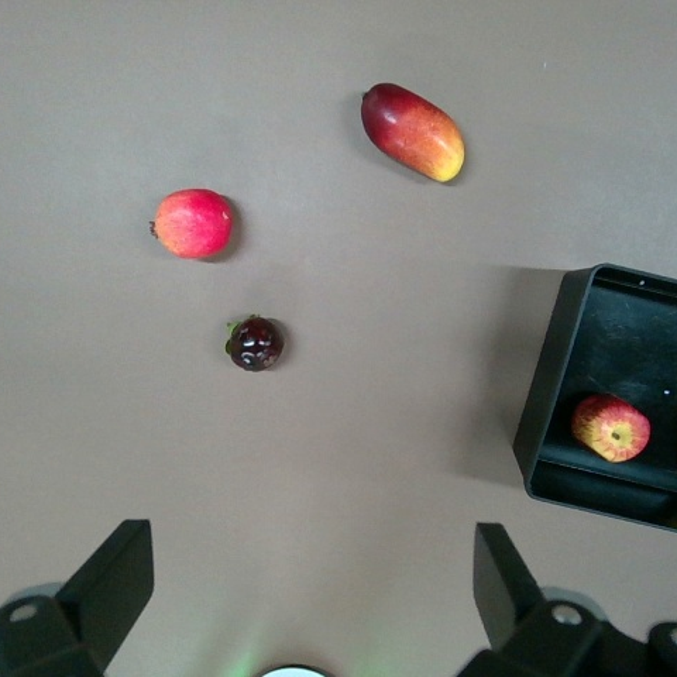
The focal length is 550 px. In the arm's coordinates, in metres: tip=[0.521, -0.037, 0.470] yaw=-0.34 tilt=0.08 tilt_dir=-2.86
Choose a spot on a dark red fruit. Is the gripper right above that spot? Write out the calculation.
Dark red fruit: at (255, 339)
Going straight down, the gripper lands at: (365, 343)
Error right in the image ≈ -0.116 m
Error up in the image ≈ 0.013 m
Image right, in the arm's axes = (cos(yaw), sin(yaw)) = (cos(-0.34), sin(-0.34)) = (0.943, -0.333)
Image up, in the arm's axes = (-sin(yaw), cos(yaw)) = (0.333, 0.943)
Move = error right · image right + error up · image up = -0.116 · (0.943, -0.333) + 0.013 · (0.333, 0.943) = (-0.105, 0.051) m
Target = tip + move = (0.521, -0.037) + (-0.105, 0.051) = (0.416, 0.014) m
Length of the move = √((-0.105)² + 0.051²) = 0.117 m
Lined up (within 0.02 m)? 0.117 ≥ 0.02, so no
